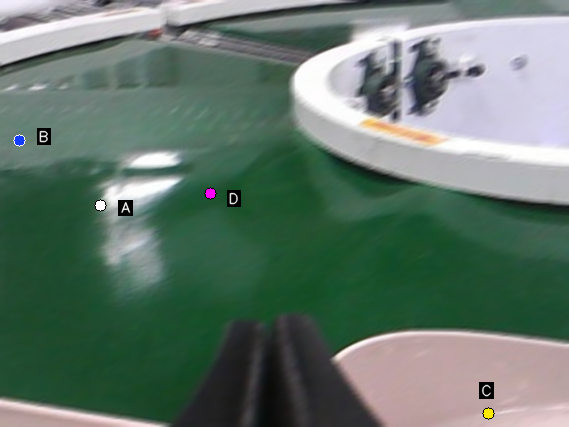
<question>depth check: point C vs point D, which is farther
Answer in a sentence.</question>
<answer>Point D, it's more distant.</answer>
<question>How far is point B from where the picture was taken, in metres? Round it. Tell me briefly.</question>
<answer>About 0.78 metres.</answer>
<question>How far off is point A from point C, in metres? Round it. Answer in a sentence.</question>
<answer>I get 0.37 metres.</answer>
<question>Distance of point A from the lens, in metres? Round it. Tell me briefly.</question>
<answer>Depth: 0.61 metres.</answer>
